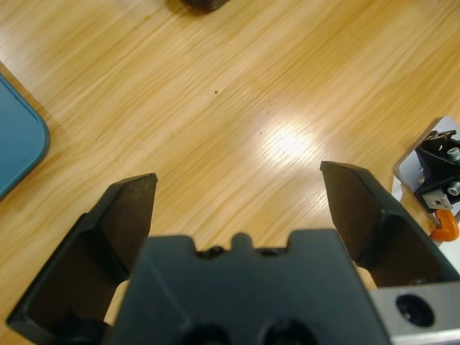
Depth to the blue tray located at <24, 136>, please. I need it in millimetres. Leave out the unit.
216

